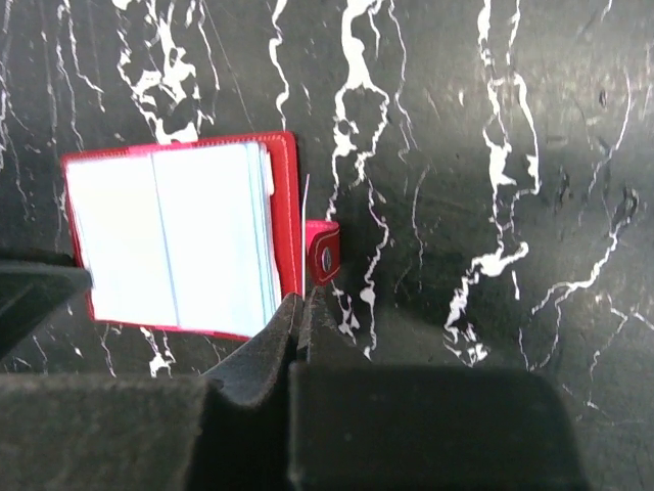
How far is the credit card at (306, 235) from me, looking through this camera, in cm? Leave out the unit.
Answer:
19.7
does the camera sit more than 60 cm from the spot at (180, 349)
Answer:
No.
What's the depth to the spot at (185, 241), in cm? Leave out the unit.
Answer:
23.1
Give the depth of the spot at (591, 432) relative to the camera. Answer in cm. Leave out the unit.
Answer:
17.7
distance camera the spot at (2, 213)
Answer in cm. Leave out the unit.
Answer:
30.6
